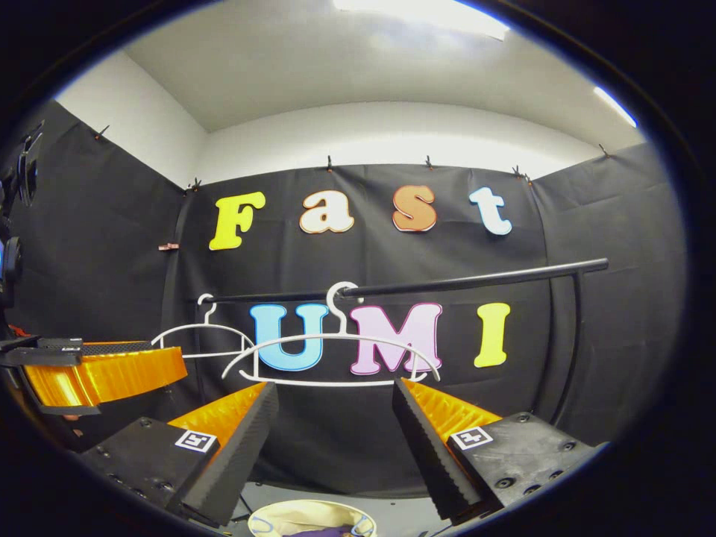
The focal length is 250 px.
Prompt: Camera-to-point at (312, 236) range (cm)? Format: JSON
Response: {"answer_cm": 96.4}

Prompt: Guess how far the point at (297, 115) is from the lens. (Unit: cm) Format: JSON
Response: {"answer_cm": 168.9}

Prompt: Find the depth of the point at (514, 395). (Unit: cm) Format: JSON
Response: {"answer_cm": 71.7}

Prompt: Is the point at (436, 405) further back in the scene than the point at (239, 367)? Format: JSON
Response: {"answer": false}

